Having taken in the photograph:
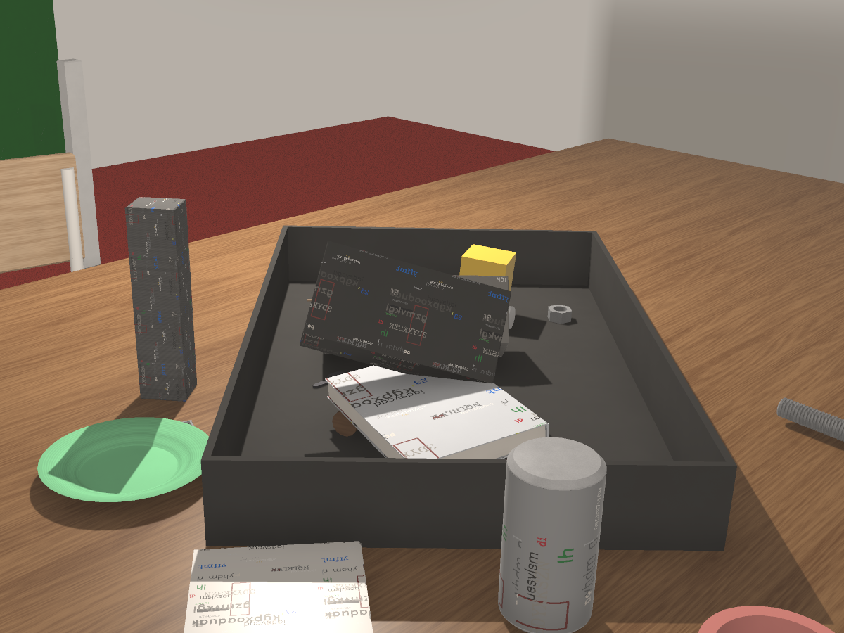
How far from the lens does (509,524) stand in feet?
2.291

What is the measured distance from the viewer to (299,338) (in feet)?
3.857

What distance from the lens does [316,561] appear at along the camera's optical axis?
0.758m

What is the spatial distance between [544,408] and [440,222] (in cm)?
64.6

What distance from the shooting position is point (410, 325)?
947 mm

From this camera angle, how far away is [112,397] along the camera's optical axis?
1.033 metres

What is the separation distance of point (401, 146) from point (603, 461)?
5.700m

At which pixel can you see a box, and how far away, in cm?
(405, 316), 94.9 cm

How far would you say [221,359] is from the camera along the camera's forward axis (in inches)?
44.33

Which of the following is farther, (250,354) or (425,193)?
(425,193)

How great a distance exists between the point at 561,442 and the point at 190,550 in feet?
0.975

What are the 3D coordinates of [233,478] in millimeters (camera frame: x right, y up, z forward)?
(-141, -121, 781)

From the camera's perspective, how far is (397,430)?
0.877 m

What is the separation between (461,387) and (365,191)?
442.2 centimetres

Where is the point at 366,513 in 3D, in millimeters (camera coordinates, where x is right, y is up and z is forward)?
(-42, -149, 794)

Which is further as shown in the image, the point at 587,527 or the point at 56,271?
the point at 56,271

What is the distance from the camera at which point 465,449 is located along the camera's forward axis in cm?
84.1

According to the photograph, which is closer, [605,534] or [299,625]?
[299,625]
